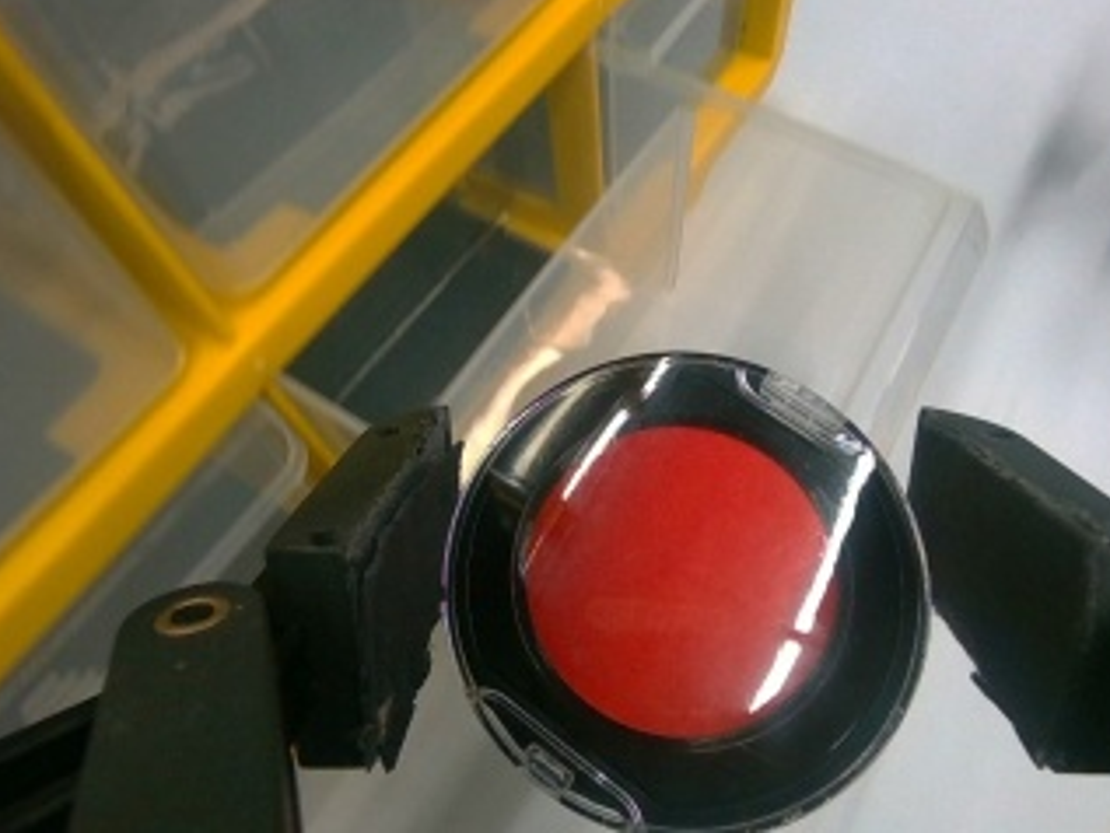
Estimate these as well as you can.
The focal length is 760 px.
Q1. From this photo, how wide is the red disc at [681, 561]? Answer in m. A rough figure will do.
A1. 0.03m

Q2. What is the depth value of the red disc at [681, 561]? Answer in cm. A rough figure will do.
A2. Around 8cm.

